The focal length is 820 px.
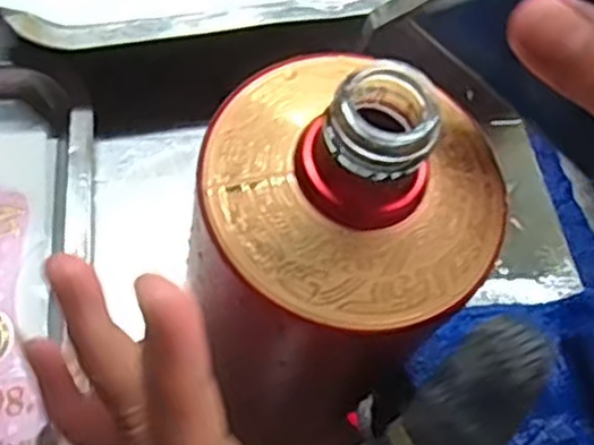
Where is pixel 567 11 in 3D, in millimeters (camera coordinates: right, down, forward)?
(64, -50, 194)

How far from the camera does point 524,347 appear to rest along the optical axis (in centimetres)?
19.3

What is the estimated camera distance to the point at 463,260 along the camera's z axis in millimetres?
211

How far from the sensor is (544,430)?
0.351m

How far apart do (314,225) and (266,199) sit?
0.046ft

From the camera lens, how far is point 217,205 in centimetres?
20.8

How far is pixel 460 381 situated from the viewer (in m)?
0.197

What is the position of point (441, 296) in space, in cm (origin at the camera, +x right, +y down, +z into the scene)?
(3.5, 1.8, 20.7)

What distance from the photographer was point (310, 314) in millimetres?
200

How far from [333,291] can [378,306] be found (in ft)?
0.037

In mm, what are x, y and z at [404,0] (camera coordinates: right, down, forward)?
(46, -95, 344)

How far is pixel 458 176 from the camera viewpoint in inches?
8.54

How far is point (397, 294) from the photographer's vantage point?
0.204 m

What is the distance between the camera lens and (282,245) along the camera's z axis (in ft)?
0.667

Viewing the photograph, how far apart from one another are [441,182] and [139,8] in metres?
0.215
